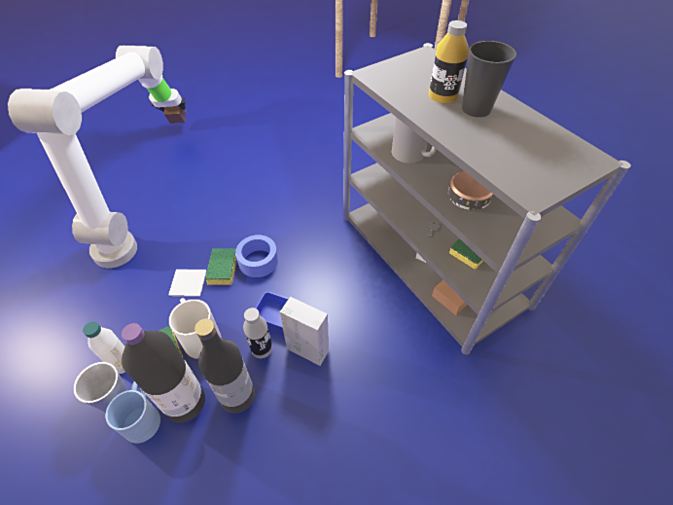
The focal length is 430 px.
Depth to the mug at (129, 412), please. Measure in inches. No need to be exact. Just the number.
36

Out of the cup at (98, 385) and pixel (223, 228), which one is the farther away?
pixel (223, 228)

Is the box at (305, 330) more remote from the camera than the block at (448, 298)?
No

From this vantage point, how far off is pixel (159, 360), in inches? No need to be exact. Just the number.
28

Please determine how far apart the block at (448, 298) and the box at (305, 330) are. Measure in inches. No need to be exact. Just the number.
14

